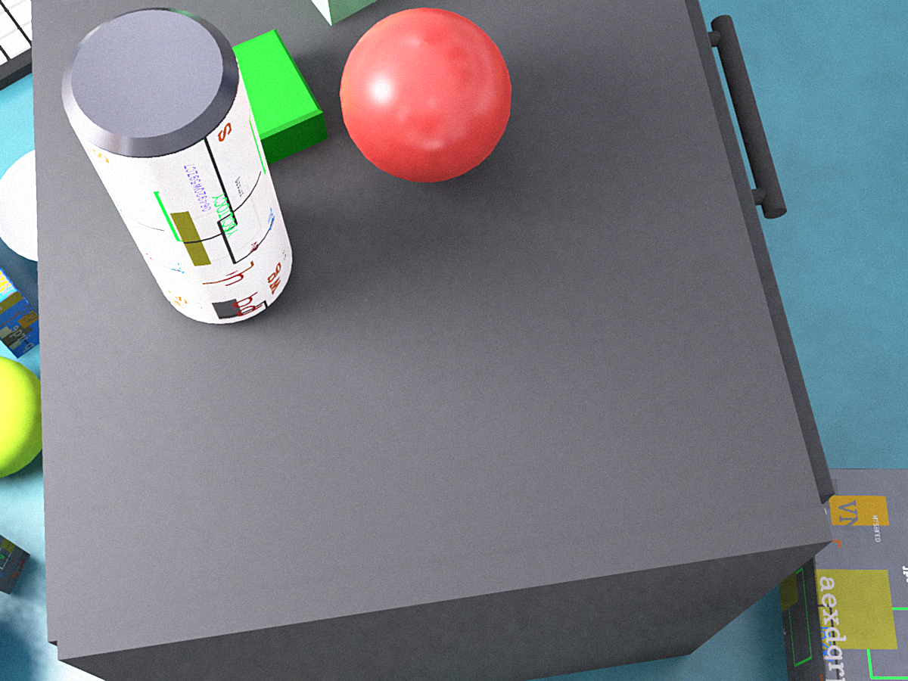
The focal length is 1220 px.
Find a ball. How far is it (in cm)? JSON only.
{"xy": [425, 94], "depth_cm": 44.5}
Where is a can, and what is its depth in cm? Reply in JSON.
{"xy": [181, 160], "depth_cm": 36.3}
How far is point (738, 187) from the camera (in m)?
0.518
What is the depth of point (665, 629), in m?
0.603
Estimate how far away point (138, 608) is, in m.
0.437
